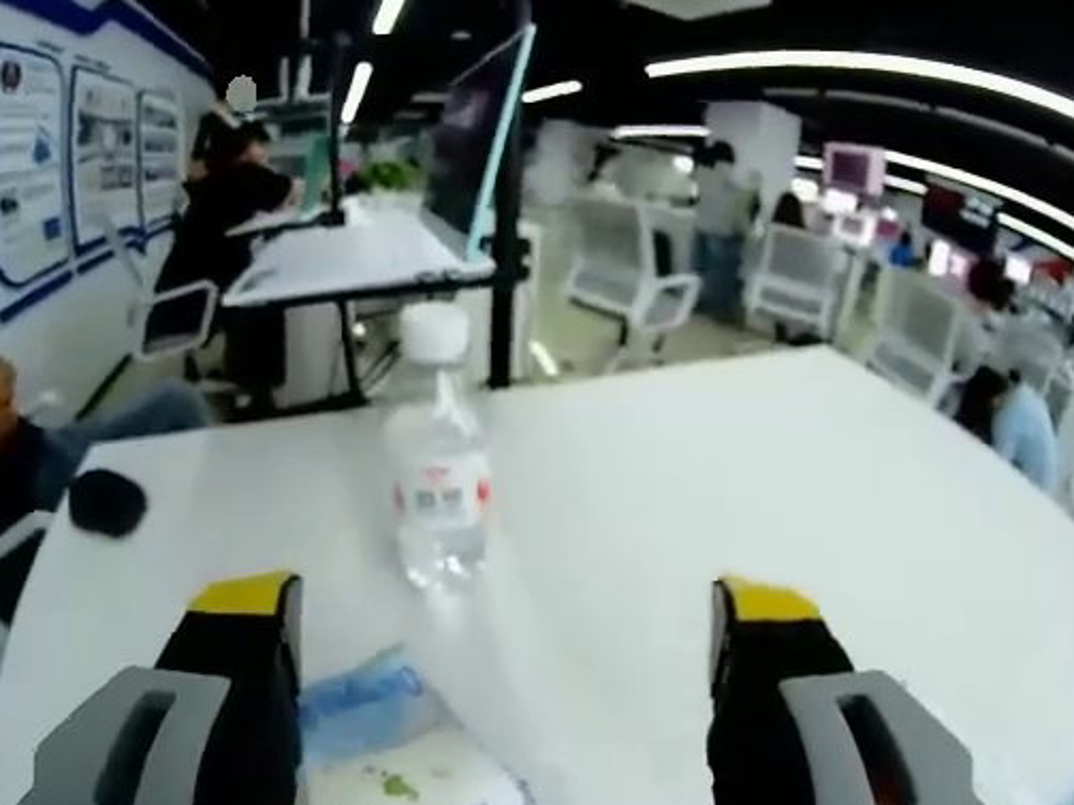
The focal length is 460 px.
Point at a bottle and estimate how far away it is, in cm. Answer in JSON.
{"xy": [432, 434], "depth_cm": 21.8}
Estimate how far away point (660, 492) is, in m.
0.369
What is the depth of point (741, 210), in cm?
281.9
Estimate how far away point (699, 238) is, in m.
3.000
